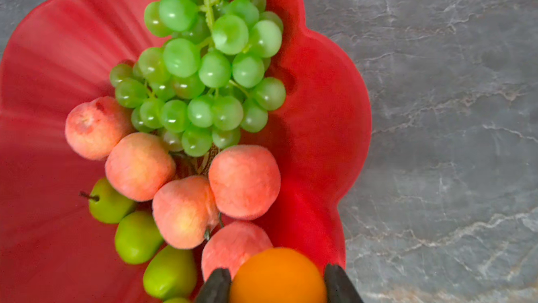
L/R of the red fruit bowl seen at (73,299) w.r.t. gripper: left
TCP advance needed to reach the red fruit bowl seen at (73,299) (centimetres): 4
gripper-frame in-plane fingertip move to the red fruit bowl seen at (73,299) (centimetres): left 13 and down 8
